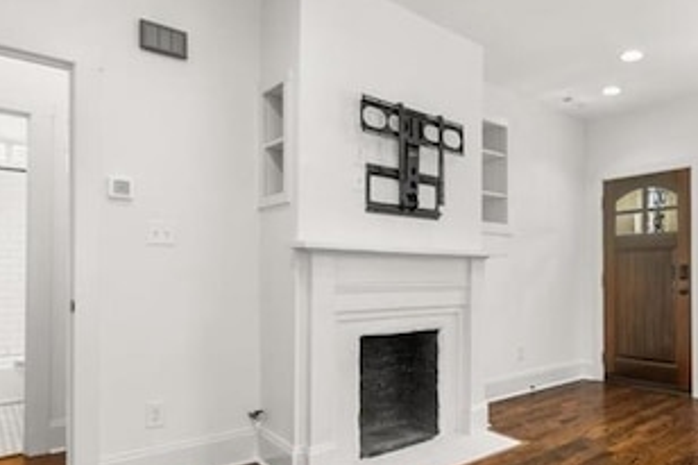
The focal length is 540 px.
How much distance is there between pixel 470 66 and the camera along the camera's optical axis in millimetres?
3832

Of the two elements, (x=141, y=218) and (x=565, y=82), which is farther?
(x=565, y=82)

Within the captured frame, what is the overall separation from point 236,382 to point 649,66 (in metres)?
3.71

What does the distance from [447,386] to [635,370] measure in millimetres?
2354

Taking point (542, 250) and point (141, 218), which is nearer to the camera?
point (141, 218)

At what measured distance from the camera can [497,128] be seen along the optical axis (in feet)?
15.5

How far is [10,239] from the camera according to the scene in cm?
652

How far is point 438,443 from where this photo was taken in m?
3.22

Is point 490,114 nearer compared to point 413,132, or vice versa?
point 413,132

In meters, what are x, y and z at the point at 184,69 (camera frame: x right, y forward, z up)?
(-0.78, 3.36, 0.82)

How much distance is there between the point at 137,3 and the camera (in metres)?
3.30

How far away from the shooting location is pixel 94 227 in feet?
9.98

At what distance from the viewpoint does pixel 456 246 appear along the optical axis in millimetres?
3525

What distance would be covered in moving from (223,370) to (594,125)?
4181mm

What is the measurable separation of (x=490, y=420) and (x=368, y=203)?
1861 millimetres

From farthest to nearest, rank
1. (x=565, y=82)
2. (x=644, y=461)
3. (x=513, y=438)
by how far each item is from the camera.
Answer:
(x=565, y=82)
(x=513, y=438)
(x=644, y=461)

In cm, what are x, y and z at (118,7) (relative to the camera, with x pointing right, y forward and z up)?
(-103, 326, 106)

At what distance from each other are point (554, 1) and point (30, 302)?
12.1ft

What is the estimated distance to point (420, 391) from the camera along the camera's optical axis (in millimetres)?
3508

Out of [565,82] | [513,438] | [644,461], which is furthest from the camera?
[565,82]

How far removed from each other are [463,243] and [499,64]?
159 centimetres

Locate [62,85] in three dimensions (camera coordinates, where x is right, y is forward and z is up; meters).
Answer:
(-1.63, 4.06, 0.84)

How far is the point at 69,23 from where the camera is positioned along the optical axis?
3.13 m
